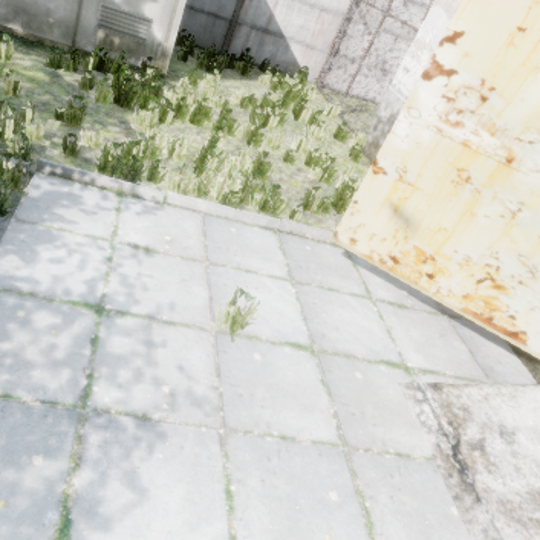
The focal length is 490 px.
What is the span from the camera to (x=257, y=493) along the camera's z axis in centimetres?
337

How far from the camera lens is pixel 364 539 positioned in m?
3.46

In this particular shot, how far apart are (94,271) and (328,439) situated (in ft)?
8.03

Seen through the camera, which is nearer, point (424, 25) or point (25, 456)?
point (25, 456)

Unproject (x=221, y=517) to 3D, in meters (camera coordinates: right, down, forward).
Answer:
(-0.33, 1.52, 3.14)

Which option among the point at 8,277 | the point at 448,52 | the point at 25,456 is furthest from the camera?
the point at 448,52

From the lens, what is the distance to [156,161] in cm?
596

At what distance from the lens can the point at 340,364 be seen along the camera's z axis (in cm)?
474

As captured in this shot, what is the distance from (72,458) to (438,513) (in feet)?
8.65

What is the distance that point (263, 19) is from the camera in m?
12.7

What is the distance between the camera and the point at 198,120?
8.10m

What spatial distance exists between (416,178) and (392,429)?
7.82 ft

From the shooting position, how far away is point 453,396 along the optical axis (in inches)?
192

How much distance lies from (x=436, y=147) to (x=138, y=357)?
3.39 meters

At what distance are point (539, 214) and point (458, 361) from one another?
5.62 ft

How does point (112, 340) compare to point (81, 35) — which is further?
point (81, 35)

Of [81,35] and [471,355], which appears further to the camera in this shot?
[81,35]

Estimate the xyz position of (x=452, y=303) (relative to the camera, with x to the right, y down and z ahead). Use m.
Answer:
(1.84, 0.32, 5.46)

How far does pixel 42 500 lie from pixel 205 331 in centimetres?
193

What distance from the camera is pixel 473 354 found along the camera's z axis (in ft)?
19.0

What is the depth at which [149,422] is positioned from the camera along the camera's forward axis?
11.2ft

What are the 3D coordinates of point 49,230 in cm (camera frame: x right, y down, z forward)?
(-218, -40, 454)

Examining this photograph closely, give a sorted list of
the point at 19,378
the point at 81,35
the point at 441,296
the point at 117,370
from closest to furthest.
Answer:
the point at 19,378
the point at 117,370
the point at 441,296
the point at 81,35
